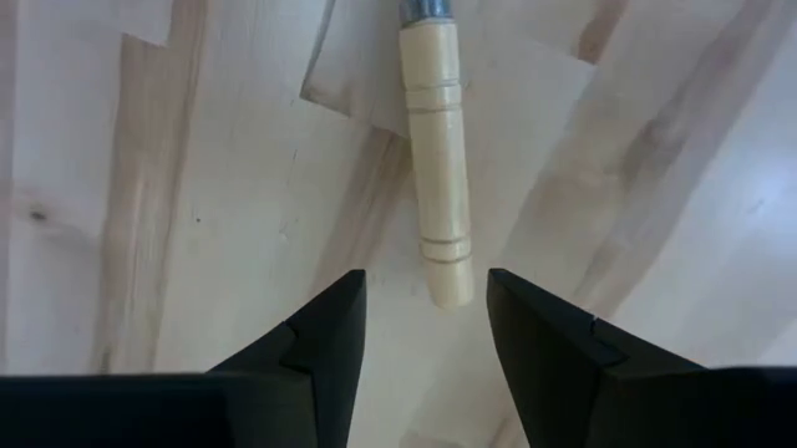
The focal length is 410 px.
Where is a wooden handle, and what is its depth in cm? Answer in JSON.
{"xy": [435, 162], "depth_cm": 12.7}
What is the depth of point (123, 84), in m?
0.132
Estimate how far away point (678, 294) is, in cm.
16.6
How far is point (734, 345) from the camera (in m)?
0.177
